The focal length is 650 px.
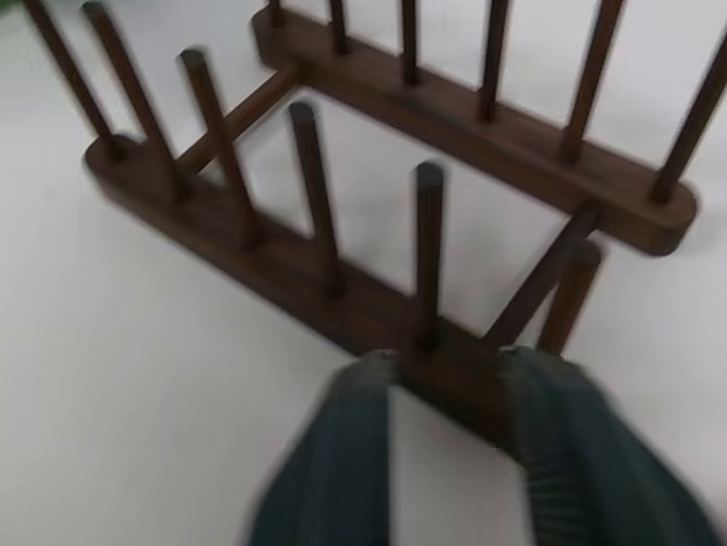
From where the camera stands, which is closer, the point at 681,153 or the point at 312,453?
the point at 312,453

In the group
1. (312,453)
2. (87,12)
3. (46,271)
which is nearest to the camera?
(312,453)

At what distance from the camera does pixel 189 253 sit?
25.5cm

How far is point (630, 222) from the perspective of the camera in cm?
23.1

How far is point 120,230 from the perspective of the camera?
263mm

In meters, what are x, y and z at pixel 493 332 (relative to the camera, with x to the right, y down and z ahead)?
(0.043, 0.020, 0.210)

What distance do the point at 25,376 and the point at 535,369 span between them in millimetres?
202

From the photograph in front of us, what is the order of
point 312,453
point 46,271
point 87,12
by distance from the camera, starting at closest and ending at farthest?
point 312,453 → point 87,12 → point 46,271

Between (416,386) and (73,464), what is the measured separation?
0.12 meters

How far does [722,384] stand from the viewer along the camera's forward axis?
21.2cm

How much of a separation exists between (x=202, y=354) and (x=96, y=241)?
0.07 meters

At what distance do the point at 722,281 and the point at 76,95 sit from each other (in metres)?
0.24

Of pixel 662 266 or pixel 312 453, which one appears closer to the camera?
pixel 312 453

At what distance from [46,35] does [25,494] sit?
149 millimetres

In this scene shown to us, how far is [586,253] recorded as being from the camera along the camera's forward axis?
0.486 feet

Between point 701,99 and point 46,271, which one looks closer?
point 701,99

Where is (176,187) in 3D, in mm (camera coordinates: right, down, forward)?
(-67, -30, 240)

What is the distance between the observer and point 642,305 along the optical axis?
229 mm

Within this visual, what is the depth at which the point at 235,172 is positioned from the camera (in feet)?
0.68

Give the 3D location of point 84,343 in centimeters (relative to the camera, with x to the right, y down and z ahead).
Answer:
(-10.1, 2.6, 23.6)

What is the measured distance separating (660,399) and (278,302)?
0.442 feet

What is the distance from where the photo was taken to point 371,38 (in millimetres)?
316

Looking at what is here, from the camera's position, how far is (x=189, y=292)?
24.5 cm
